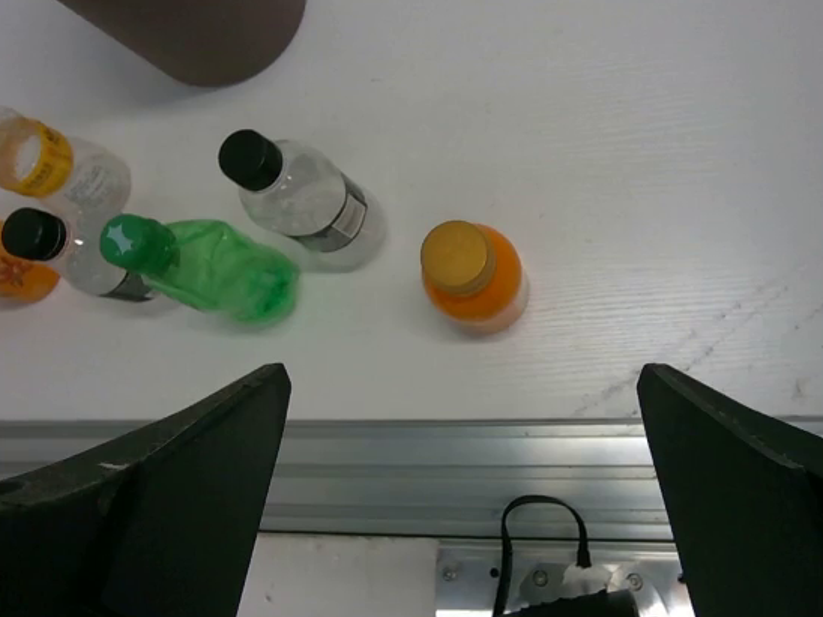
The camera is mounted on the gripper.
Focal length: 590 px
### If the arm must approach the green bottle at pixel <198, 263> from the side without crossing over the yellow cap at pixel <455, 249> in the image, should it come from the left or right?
left

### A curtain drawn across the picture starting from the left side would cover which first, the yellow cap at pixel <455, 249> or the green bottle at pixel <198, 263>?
the green bottle

